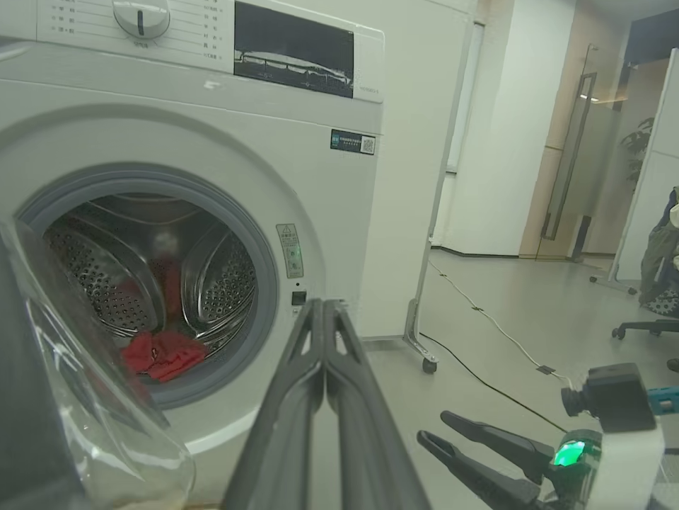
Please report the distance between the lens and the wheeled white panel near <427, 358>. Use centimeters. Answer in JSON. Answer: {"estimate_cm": 123.1}
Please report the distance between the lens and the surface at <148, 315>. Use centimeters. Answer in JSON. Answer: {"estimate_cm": 72.2}
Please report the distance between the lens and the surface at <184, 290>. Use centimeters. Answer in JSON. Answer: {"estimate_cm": 69.8}
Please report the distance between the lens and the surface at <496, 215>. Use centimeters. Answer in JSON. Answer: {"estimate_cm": 321.2}
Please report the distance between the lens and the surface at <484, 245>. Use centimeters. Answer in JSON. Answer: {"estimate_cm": 325.9}
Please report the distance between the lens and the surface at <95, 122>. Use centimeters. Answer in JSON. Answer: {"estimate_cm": 30.7}
